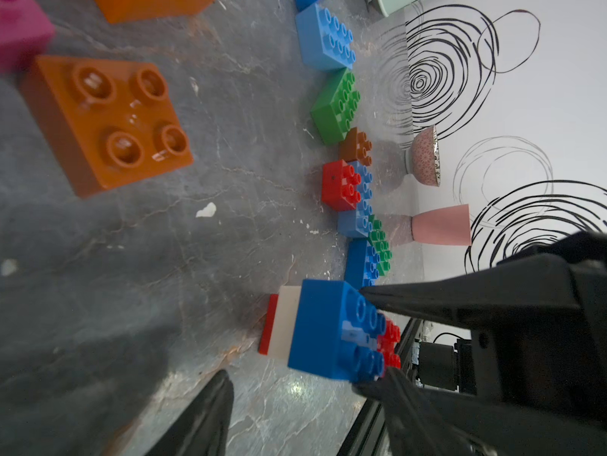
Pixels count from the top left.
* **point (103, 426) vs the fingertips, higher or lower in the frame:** lower
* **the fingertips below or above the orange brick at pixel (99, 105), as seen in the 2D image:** below
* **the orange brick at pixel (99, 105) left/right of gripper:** left
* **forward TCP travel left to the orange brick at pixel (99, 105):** 1 centimetre
